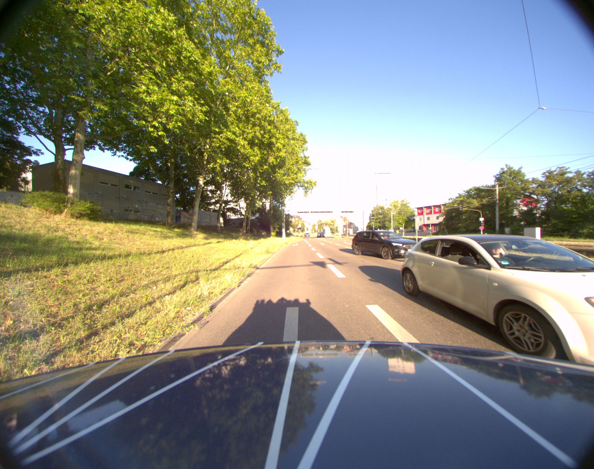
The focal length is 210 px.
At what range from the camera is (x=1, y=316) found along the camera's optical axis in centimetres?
345

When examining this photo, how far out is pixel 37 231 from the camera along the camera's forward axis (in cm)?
765

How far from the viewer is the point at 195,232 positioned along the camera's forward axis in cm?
1989

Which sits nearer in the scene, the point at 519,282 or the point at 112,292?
the point at 519,282

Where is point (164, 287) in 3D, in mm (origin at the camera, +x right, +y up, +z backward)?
(-3949, -1492, -6144)

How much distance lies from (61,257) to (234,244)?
13920mm

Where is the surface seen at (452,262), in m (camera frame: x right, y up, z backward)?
(3.04, -0.50, -4.12)

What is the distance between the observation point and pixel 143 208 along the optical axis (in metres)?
27.6

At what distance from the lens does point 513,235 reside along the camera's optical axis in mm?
38888

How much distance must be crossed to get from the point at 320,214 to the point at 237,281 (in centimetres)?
3626

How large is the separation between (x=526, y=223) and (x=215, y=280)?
6000cm

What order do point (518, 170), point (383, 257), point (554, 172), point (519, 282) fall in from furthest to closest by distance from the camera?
point (518, 170), point (554, 172), point (383, 257), point (519, 282)

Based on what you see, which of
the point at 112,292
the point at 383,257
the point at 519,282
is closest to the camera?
the point at 519,282

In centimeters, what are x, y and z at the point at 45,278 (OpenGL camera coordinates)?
(-598, -98, -495)

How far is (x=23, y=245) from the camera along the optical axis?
6210 millimetres

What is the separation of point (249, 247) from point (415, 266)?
17.6 m

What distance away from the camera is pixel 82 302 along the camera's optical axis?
4.34m

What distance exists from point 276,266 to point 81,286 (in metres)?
7.24

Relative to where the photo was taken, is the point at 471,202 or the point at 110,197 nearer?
the point at 110,197

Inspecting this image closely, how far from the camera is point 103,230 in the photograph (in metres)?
10.8

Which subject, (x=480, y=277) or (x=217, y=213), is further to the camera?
(x=217, y=213)

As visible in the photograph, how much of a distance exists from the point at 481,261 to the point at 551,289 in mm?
786

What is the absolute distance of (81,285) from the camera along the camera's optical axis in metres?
4.97
